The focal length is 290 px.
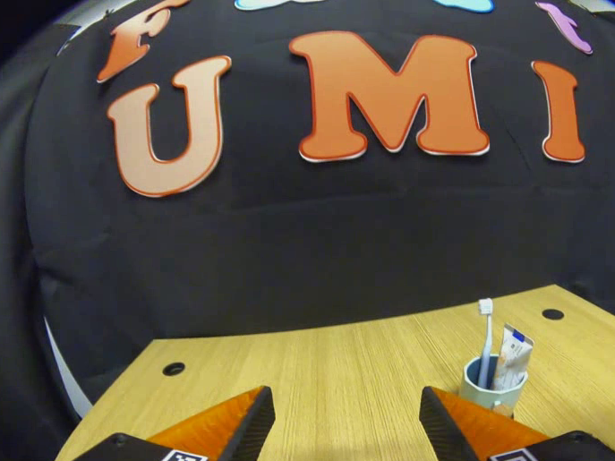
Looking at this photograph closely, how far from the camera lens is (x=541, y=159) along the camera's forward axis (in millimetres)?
392

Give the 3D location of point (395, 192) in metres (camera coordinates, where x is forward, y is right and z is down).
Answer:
(0.426, 0.133, -0.069)

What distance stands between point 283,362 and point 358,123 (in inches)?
17.70

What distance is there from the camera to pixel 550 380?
0.748ft

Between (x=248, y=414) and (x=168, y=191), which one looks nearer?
(x=248, y=414)

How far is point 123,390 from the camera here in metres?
0.375

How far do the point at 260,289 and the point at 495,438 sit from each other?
45.2 cm

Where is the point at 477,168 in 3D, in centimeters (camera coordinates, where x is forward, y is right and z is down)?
(41.1, 27.8, -12.9)

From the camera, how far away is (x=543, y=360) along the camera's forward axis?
10.78 inches

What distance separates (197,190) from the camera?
44.2cm

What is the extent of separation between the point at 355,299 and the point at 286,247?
0.165 m

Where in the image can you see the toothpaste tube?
(514, 359)

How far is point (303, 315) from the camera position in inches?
19.84

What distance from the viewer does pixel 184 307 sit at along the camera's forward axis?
0.503 meters

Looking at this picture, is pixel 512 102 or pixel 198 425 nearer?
pixel 198 425

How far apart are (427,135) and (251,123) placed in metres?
0.269

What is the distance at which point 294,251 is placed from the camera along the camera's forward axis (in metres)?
0.459

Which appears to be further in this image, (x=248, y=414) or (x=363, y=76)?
(x=363, y=76)
